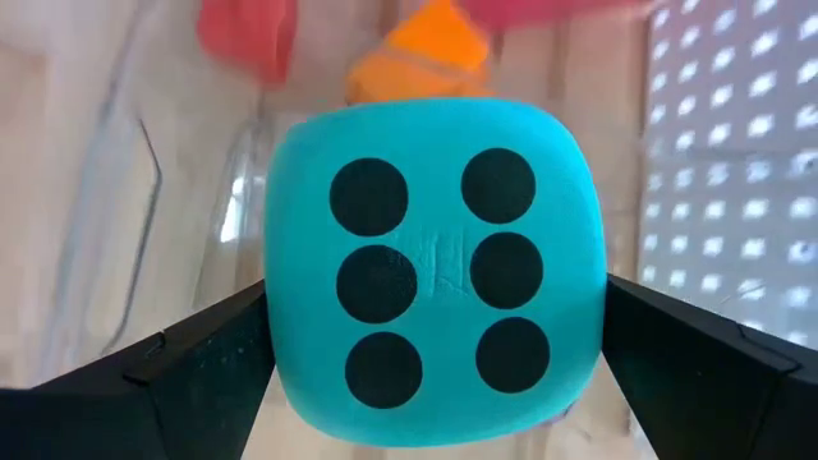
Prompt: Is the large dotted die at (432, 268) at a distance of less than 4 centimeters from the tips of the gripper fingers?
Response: Yes

